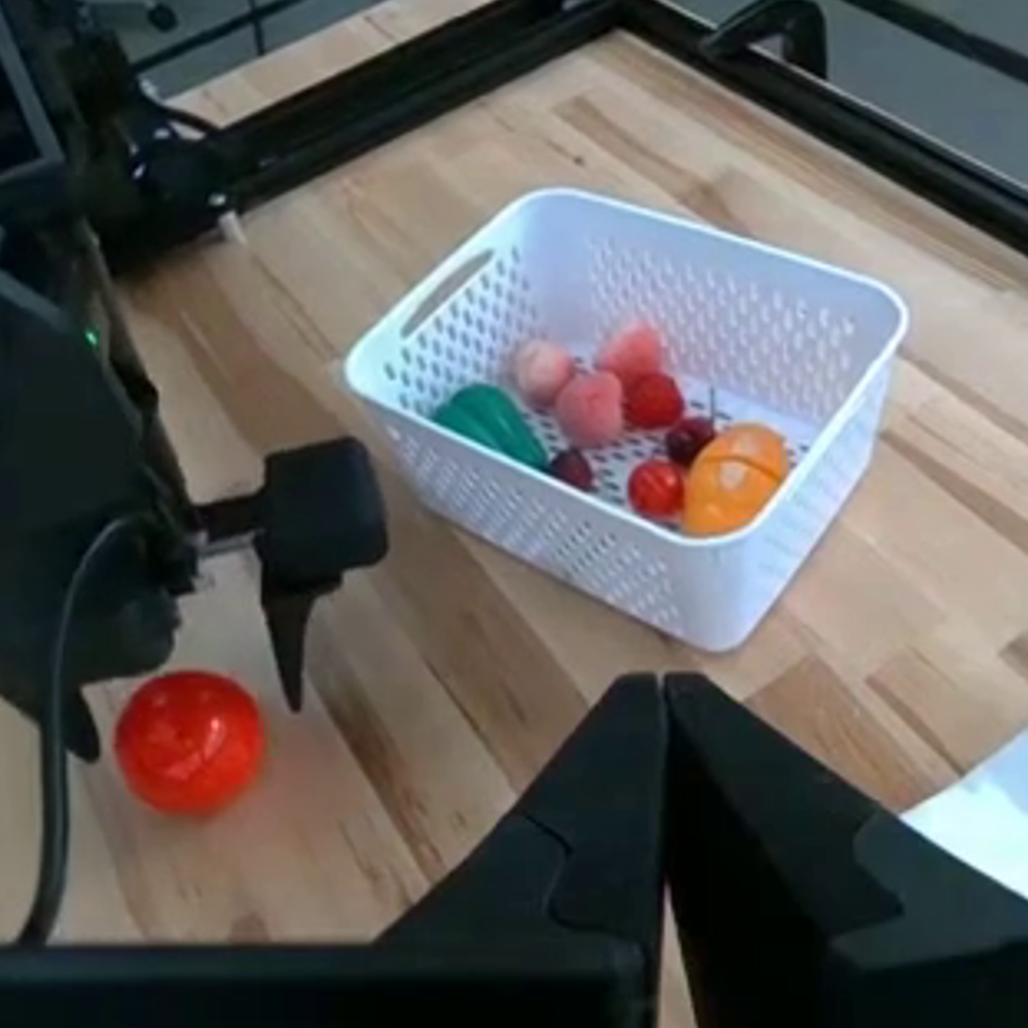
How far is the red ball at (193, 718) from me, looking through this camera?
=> 39.8 cm.
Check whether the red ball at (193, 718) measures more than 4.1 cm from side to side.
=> Yes.
